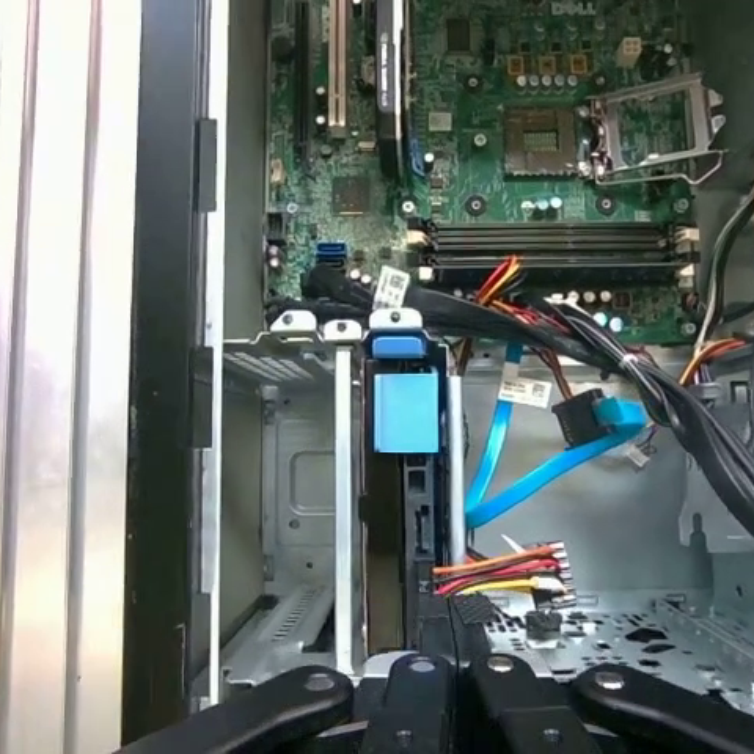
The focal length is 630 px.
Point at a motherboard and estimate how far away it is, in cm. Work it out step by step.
Location: (453, 137)
Edges: (268, 167), (686, 172)
Size in the image = √((686 - 268)² + (172 - 167)²) = 418 px
True size ≈ 23.6 cm
Depth = focal length · true size / size in the image = 630 · 23.6 / 418 = 35.6 cm
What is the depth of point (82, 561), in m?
0.36
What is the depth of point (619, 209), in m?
0.36
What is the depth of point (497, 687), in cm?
10.8
